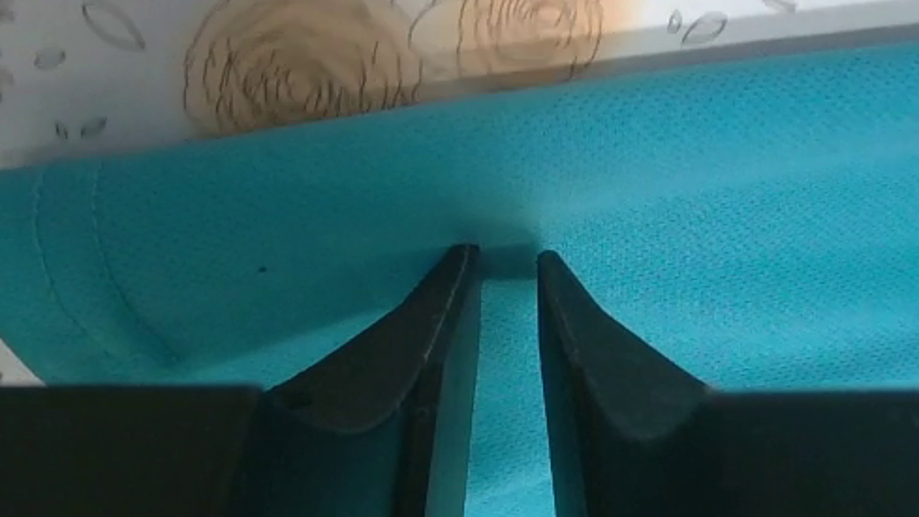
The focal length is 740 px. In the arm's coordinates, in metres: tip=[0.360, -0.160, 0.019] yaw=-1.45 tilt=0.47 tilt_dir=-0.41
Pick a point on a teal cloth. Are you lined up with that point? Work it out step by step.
Teal cloth: pixel (889, 215)
Spot straight below the gripper: (502, 265)
Offset right in the picture ≈ 0.079 m
Offset up in the picture ≈ 0.007 m
Picture right, in the arm's axes = (cos(yaw), sin(yaw)) = (cos(-1.45), sin(-1.45)) = (0.121, -0.993)
Picture up, in the arm's axes = (-sin(yaw), cos(yaw)) = (0.993, 0.121)
Move = offset right × picture right + offset up × picture up = 0.079 × (0.121, -0.993) + 0.007 × (0.993, 0.121) = (0.017, -0.078) m
New position = tip + move = (0.360, -0.160) + (0.017, -0.078) = (0.377, -0.238) m
Length of the move = √(0.017² + (-0.078)²) = 0.080 m
Lined up (within 0.02 m)? 0.080 ≥ 0.02, so no
